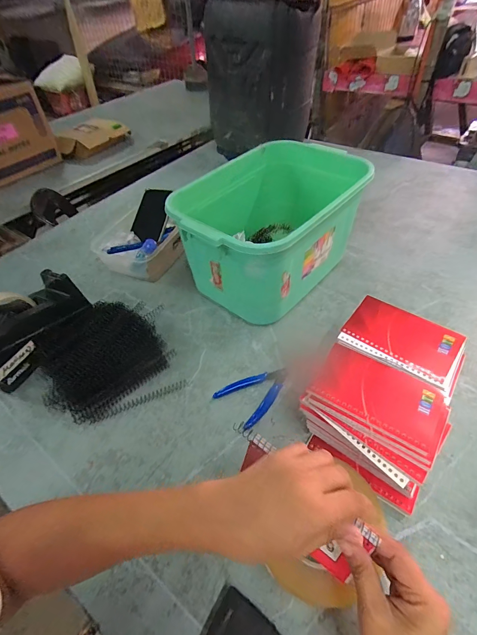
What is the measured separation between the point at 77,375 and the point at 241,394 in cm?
26.6

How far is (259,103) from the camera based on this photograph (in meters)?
0.920

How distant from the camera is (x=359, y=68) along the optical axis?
72.68 inches

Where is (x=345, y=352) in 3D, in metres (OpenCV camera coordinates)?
(0.134, 0.044, 0.396)

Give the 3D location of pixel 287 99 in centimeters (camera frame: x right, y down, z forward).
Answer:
(13.9, -62.4, 90.5)

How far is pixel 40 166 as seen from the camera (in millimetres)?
1651

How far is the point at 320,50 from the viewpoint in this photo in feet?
6.304

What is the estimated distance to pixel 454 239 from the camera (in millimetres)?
711

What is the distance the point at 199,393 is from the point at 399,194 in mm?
769

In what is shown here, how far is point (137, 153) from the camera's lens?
5.823ft

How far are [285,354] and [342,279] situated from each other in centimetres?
22.1

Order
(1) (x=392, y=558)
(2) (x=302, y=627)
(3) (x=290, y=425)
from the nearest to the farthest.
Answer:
(1) (x=392, y=558), (2) (x=302, y=627), (3) (x=290, y=425)

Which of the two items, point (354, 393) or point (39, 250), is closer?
point (354, 393)

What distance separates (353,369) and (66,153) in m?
1.905

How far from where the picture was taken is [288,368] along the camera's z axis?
1.676 feet

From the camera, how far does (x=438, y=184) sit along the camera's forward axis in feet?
2.883

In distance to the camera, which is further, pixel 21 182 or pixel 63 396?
pixel 21 182

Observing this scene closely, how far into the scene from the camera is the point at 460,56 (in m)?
1.672

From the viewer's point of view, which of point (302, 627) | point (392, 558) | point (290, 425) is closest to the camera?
point (392, 558)

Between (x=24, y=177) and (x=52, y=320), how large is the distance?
4.764 feet

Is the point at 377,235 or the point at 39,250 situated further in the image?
the point at 39,250

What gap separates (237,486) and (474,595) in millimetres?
290

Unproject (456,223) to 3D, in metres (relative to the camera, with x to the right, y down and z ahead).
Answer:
(0.515, -0.223, 0.748)
